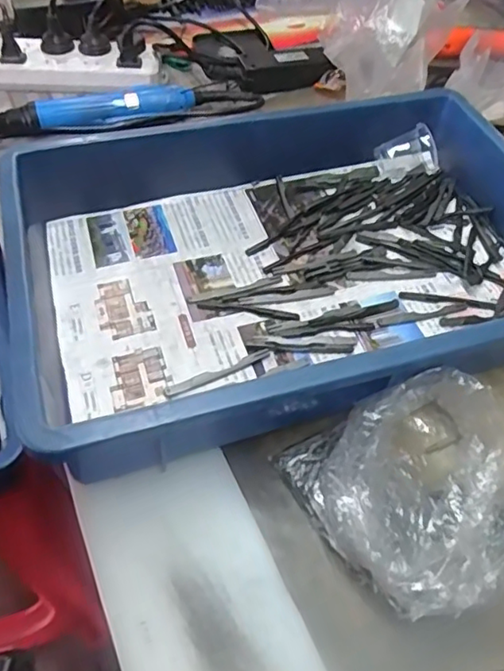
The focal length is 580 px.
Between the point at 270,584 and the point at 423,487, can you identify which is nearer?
the point at 270,584

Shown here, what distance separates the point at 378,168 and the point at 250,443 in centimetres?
32.3

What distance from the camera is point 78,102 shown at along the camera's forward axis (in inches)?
23.73

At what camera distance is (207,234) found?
518 mm

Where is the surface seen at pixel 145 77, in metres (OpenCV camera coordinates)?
(-0.121, -0.295, 0.646)

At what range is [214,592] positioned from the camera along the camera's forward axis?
349 millimetres

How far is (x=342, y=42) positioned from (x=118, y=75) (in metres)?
0.25

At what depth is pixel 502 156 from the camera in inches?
20.54

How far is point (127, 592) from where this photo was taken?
1.132ft

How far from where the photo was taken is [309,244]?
51.5 centimetres

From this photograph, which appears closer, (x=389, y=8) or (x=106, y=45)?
(x=389, y=8)

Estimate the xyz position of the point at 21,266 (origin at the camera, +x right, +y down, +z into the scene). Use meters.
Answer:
(-0.148, -0.046, 0.383)

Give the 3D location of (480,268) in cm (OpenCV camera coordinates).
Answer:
(20.1, -6.0, 50.0)

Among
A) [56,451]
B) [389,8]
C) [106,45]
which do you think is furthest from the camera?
[106,45]

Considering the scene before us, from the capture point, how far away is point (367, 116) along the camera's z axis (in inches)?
21.54

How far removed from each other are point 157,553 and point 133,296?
197mm

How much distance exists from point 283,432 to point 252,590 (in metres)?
0.10

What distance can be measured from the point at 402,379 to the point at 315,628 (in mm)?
151

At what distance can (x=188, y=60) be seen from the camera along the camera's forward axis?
27.26 inches

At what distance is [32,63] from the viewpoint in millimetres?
647

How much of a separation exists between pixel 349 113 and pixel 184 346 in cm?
28.3

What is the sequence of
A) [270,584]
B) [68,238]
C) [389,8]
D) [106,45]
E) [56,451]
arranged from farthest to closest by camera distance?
[106,45] > [389,8] > [68,238] > [270,584] > [56,451]

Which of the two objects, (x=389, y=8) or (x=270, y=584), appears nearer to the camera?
(x=270, y=584)
